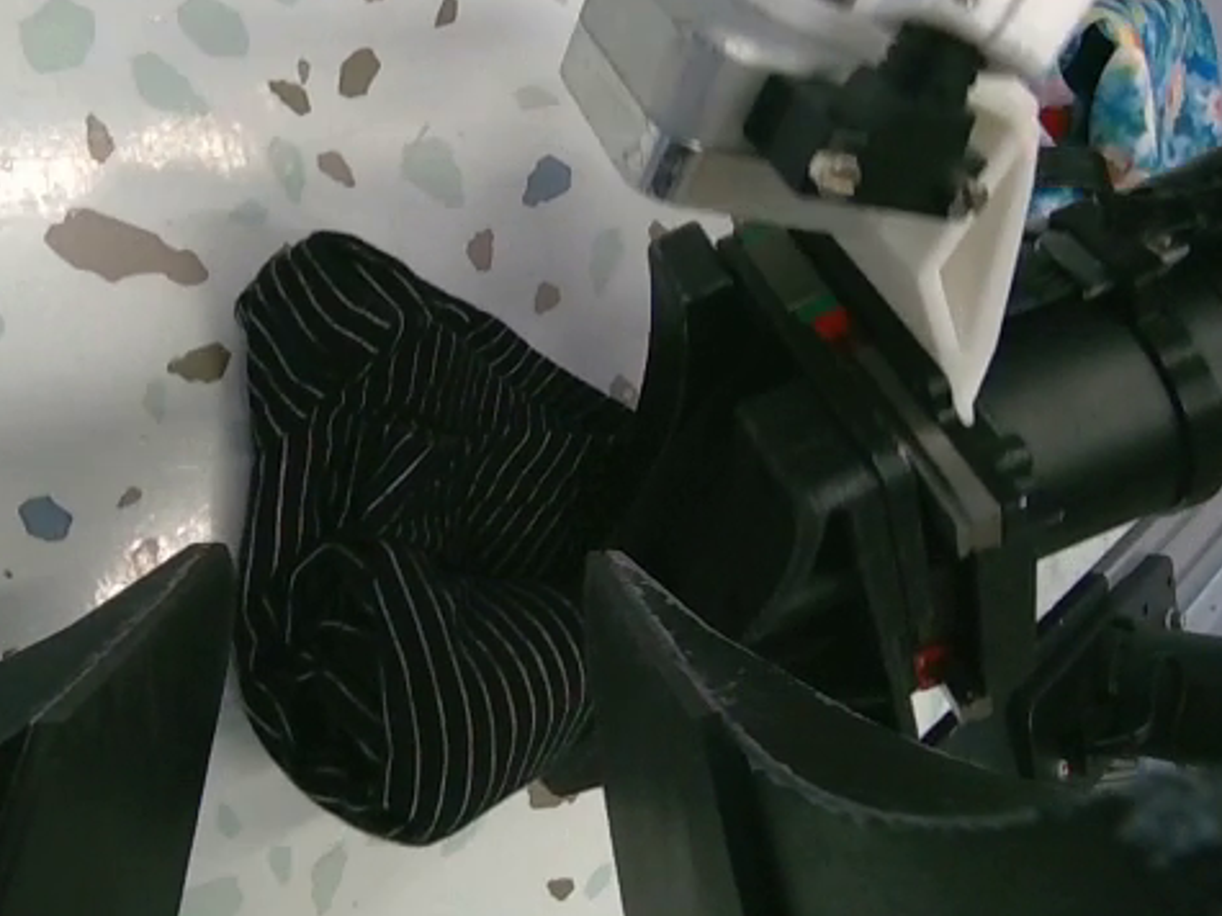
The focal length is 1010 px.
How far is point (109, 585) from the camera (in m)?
0.188
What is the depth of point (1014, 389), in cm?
16.7
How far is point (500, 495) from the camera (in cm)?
22.6
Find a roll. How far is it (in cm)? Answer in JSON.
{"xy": [407, 600], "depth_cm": 18.7}
